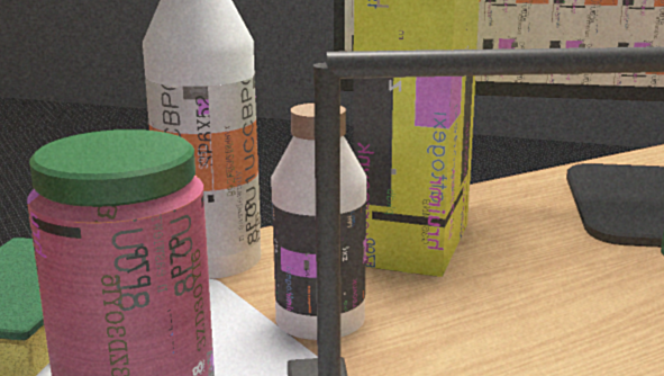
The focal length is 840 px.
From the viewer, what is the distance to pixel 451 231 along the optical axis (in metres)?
0.568

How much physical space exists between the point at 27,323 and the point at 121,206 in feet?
0.383

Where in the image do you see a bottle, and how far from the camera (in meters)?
(208, 97), 0.516 meters

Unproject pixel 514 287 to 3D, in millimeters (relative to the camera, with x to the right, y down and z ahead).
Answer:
(118, 65, 540)

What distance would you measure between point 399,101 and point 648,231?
0.723 feet

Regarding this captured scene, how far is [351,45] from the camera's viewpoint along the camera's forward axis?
0.662m

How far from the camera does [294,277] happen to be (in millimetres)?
470

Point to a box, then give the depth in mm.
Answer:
(415, 116), 525 mm

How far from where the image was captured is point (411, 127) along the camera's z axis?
52.8 centimetres

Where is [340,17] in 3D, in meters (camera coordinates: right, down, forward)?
(0.007, -0.133, 0.656)

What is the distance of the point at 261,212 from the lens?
101.26 inches

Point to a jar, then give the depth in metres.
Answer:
(123, 275), 0.371 metres

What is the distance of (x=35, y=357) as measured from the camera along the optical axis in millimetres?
442

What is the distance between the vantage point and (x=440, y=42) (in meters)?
0.504

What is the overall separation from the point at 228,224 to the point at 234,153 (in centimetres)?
4.7

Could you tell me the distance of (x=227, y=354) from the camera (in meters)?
0.466
